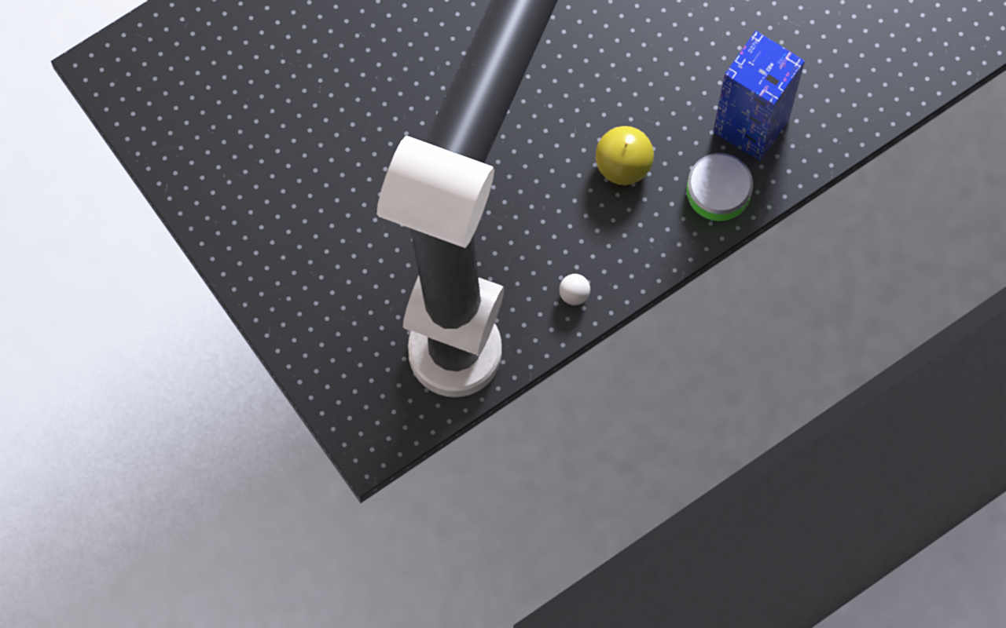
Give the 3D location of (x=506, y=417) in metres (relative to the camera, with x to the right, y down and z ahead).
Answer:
(0.006, 0.166, 4.841)

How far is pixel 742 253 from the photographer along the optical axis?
4929mm

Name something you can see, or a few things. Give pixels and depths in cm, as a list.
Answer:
- ball [574,289]: 388.2 cm
- box [758,96]: 379.4 cm

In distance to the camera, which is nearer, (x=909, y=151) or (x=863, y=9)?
(x=863, y=9)

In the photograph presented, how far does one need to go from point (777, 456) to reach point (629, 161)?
0.759m

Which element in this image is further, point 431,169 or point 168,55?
point 168,55

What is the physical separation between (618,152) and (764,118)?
0.652 feet

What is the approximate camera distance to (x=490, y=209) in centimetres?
395.6

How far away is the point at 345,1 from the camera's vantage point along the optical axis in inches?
159.29

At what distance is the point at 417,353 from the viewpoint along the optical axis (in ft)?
12.660

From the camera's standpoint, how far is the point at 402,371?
12.755 feet

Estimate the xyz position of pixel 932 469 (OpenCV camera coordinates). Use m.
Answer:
(0.578, 0.210, 4.047)

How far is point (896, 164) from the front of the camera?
497.9 cm

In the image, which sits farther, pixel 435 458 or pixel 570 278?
pixel 435 458

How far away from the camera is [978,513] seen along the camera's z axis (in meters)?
4.797

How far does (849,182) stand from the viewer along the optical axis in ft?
16.300

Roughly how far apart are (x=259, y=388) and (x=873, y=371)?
99.3 centimetres

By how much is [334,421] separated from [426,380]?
0.429 ft
